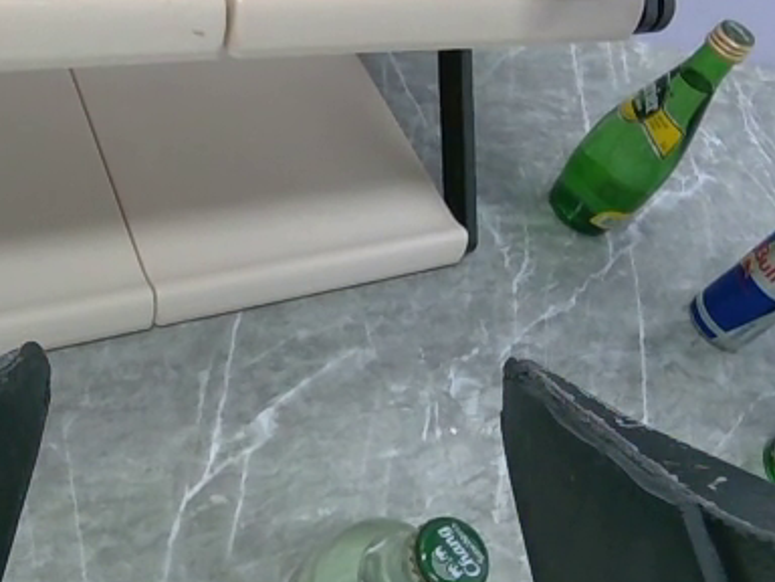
The lateral correction needed for the green cap seen at (x=453, y=560) is to the right.
The remaining forward travel before the fingers are even with the green cap seen at (x=453, y=560) is 0.5 in.
